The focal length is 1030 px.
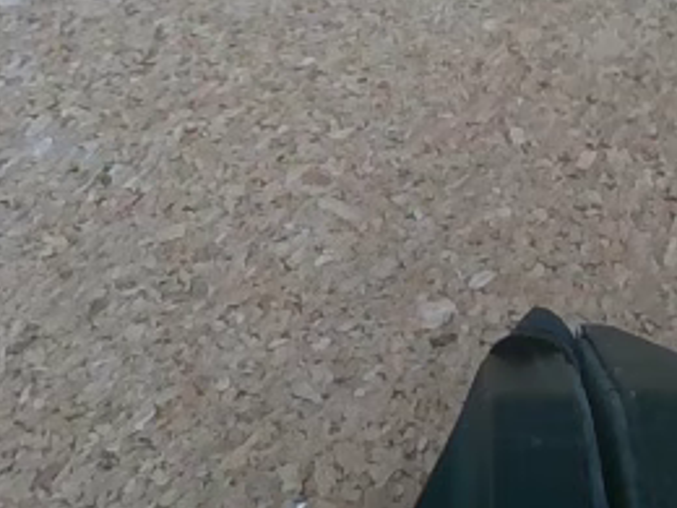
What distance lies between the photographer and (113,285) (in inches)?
4.68

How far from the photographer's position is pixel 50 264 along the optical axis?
0.122 meters

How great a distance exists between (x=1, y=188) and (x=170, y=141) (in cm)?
2.1

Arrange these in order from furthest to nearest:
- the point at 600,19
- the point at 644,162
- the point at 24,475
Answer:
the point at 600,19, the point at 644,162, the point at 24,475

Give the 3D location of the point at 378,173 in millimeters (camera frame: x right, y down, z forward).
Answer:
(5, -10, 128)

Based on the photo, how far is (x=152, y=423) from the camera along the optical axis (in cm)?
10.6

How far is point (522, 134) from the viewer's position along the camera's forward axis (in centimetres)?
13.0

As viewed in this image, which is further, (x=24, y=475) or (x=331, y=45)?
(x=331, y=45)

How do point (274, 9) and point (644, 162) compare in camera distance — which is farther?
point (274, 9)

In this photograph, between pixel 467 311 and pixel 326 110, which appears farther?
pixel 326 110

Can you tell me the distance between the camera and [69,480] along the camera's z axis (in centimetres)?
10.2

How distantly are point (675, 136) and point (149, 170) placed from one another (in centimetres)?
6.6

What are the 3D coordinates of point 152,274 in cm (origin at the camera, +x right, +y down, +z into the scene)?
(-2.0, 0.2, 11.9)

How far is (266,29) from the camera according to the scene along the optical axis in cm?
14.9

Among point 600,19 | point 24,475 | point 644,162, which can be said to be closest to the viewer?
point 24,475

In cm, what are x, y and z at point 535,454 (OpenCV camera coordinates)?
(1.5, 1.5, 7.5)

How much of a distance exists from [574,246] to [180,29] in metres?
0.067

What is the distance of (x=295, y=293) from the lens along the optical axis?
0.380ft

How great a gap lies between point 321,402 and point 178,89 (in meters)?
0.055

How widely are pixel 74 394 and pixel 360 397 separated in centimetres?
2.9

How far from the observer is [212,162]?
13.1 centimetres

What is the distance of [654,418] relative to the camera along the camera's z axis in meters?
0.077

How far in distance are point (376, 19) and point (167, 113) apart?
3.3 cm
